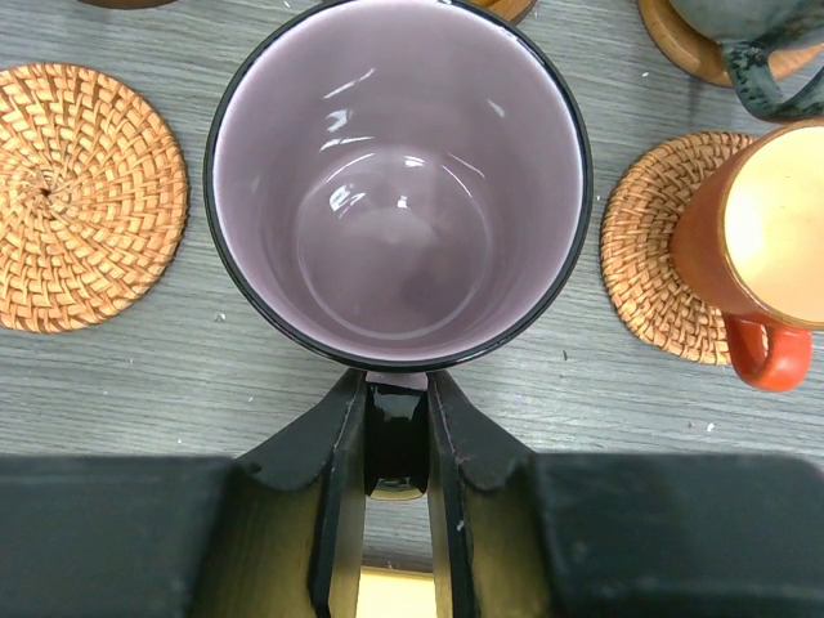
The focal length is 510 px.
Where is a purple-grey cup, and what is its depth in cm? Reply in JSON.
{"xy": [399, 180], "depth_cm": 15.7}
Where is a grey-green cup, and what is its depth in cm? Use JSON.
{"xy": [747, 32], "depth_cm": 17.9}
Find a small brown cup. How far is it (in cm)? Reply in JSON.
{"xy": [760, 245], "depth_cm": 15.4}
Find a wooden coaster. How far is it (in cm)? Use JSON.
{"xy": [676, 45], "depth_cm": 20.9}
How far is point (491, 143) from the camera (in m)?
0.140
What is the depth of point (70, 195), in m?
0.198
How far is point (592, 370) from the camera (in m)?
0.211
